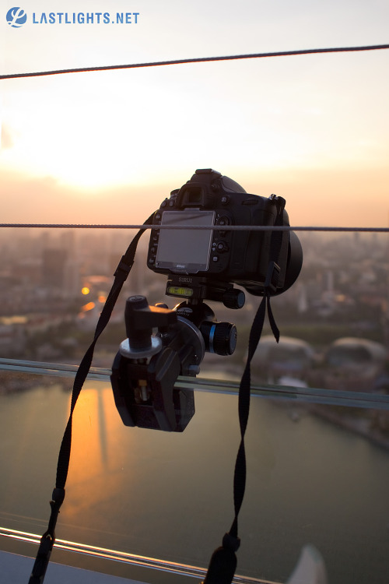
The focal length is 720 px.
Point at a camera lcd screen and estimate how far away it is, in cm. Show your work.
Pixel: (185, 241)
Opposite edges: (175, 272), (196, 210)
Apparent size = √((196 - 175)² + (272 - 210)²) = 65 px
Real size ≈ 6.3 cm
Distance from the camera = focal length · real size / apparent size = 720 · 6.3 / 65 = 69.8 cm
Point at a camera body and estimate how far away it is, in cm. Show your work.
Pixel: (220, 242)
Opposite edges: (153, 223), (289, 245)
Apparent size = √((289 - 153)² + (245 - 223)²) = 138 px
Real size ≈ 13.3 cm
Distance from the camera = focal length · real size / apparent size = 720 · 13.3 / 138 = 69.4 cm
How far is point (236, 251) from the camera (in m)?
0.686
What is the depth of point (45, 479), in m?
0.758
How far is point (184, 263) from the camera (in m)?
0.688
